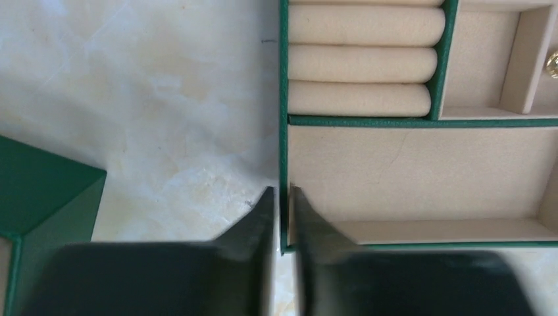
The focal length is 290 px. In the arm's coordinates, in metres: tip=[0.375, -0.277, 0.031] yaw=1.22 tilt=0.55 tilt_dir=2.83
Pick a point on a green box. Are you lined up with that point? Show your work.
Green box: at (51, 187)
Going straight down, the gripper lands at: (283, 195)
Gap right in the picture ≈ -0.110 m
Gap up in the picture ≈ 0.009 m
Picture right, in the arm's axes = (cos(yaw), sin(yaw)) = (cos(1.22), sin(1.22)) = (0.344, 0.939)
Picture up, in the arm's axes = (-sin(yaw), cos(yaw)) = (-0.939, 0.344)
Move = gap right * picture right + gap up * picture up = -0.110 * (0.344, 0.939) + 0.009 * (-0.939, 0.344) = (-0.046, -0.100) m
Goal = tip + move = (0.375, -0.277) + (-0.046, -0.100) = (0.329, -0.377) m
Distance to move = sqrt((-0.046)^2 + (-0.100)^2) = 0.110 m
Lined up (within 0.02 m)? 0.110 >= 0.02, so no
